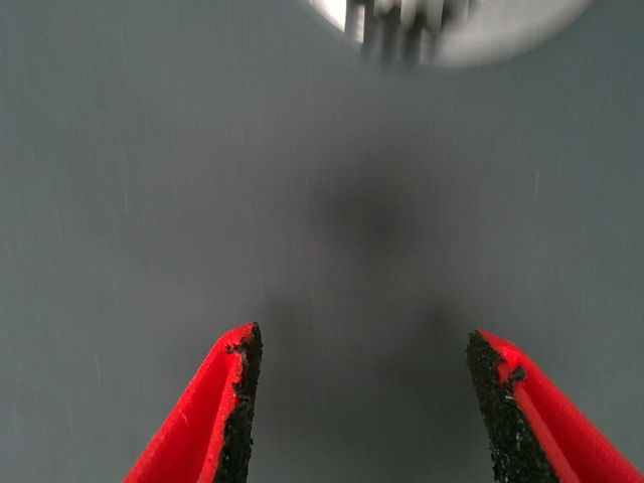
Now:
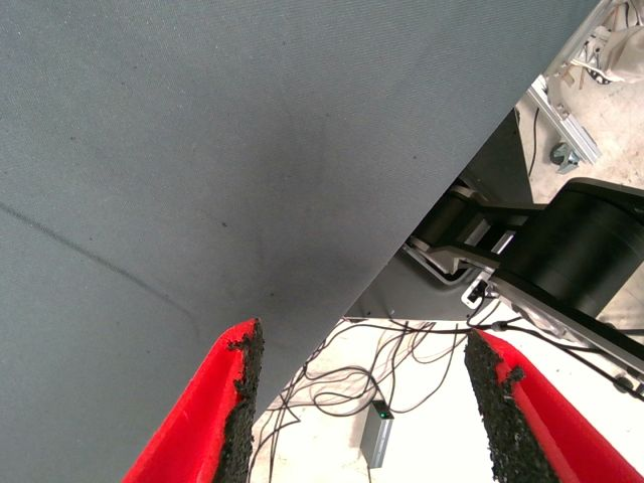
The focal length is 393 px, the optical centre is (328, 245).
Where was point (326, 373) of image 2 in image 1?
out of view
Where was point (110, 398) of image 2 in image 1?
out of view
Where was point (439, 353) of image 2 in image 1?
out of view
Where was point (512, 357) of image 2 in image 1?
on the gripper
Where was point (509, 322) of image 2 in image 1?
out of view
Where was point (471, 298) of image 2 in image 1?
out of view
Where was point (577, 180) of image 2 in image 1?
out of view
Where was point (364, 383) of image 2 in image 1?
out of view
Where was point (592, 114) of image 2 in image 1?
out of view
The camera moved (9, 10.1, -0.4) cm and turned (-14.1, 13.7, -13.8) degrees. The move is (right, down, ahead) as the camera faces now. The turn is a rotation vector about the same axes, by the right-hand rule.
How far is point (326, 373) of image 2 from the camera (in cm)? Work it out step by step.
In image 1: out of view, so can't triangulate
Depth by eye ~ 132.3 cm
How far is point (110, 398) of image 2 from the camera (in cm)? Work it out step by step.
In image 1: out of view, so can't triangulate
Depth by eye ~ 20.5 cm
